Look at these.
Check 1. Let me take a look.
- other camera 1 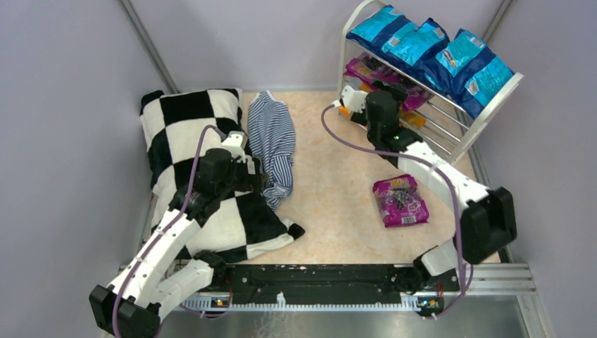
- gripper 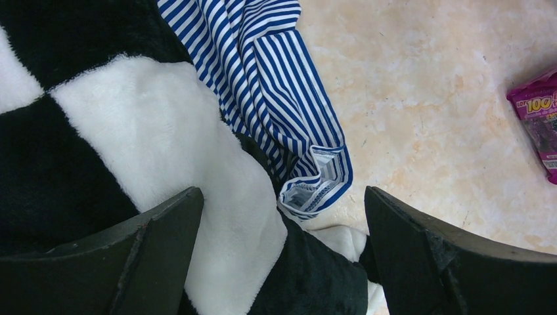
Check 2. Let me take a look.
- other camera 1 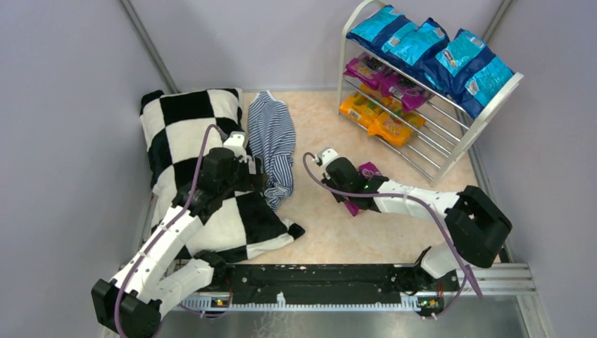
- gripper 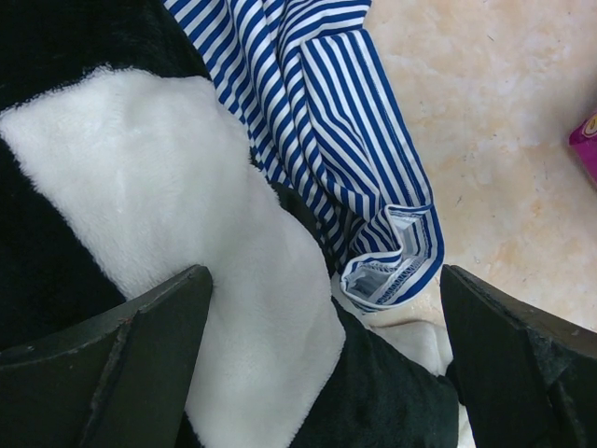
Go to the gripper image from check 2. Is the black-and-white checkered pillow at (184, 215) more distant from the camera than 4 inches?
Yep.
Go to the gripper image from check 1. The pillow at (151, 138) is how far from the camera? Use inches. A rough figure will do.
6 inches.
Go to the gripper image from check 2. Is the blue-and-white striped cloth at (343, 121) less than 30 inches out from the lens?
Yep.
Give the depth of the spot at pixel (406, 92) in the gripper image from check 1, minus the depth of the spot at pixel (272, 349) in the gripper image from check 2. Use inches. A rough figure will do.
8 inches.
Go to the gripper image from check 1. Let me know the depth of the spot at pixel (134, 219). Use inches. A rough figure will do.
4 inches.
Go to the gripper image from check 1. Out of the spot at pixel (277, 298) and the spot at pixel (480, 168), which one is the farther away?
The spot at pixel (480, 168).
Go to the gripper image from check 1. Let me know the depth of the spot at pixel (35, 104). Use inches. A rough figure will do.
5 inches.
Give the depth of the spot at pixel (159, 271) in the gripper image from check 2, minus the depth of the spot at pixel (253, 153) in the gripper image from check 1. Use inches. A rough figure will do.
-5 inches.
